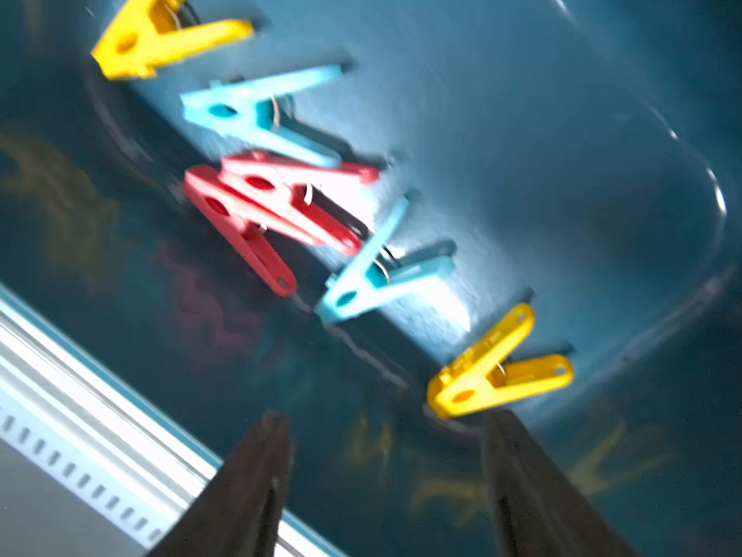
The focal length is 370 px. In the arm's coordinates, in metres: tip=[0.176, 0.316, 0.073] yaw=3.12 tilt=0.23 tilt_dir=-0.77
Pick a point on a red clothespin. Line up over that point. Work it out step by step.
Red clothespin: at (272, 180)
Going straight down, the gripper lands at: (407, 314)
Gap right in the image ≈ -0.049 m
Gap up in the image ≈ 0.052 m
Image right, in the arm's axes = (cos(yaw), sin(yaw)) = (cos(3.12), sin(3.12)) = (-1.000, 0.022)
Image up, in the arm's axes = (-sin(yaw), cos(yaw)) = (-0.022, -1.000)
Move = gap right × image right + gap up × image up = -0.049 × (-1.000, 0.022) + 0.052 × (-0.022, -1.000) = (0.048, -0.053) m
Goal = tip + move = (0.176, 0.316) + (0.048, -0.053) = (0.224, 0.263) m
Distance to move = √(0.048² + (-0.053)²) = 0.072 m
Lined up before moving (within 0.02 m)? 0.072 ≥ 0.02, so no
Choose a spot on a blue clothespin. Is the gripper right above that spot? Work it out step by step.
Blue clothespin: at (230, 107)
Going straight down, the gripper lands at: (407, 314)
Gap right in the image ≈ -0.064 m
Gap up in the image ≈ 0.076 m
Image right, in the arm's axes = (cos(yaw), sin(yaw)) = (cos(3.12), sin(3.12)) = (-1.000, 0.022)
Image up, in the arm's axes = (-sin(yaw), cos(yaw)) = (-0.022, -1.000)
Move = gap right × image right + gap up × image up = -0.064 × (-1.000, 0.022) + 0.076 × (-0.022, -1.000) = (0.062, -0.077) m
Goal = tip + move = (0.176, 0.316) + (0.062, -0.077) = (0.238, 0.239) m
Distance to move = √(0.062² + (-0.077)²) = 0.099 m
Lined up (within 0.02 m)? 0.099 ≥ 0.02, so no
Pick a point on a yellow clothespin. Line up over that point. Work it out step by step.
Yellow clothespin: at (145, 40)
Going straight down, the gripper lands at: (407, 314)
Gap right in the image ≈ -0.087 m
Gap up in the image ≈ 0.095 m
Image right, in the arm's axes = (cos(yaw), sin(yaw)) = (cos(3.12), sin(3.12)) = (-1.000, 0.022)
Image up, in the arm's axes = (-sin(yaw), cos(yaw)) = (-0.022, -1.000)
Move = gap right × image right + gap up × image up = -0.087 × (-1.000, 0.022) + 0.095 × (-0.022, -1.000) = (0.085, -0.097) m
Goal = tip + move = (0.176, 0.316) + (0.085, -0.097) = (0.261, 0.219) m
Distance to move = √(0.085² + (-0.097)²) = 0.129 m
Lined up before moving (within 0.02 m)? 0.129 ≥ 0.02, so no
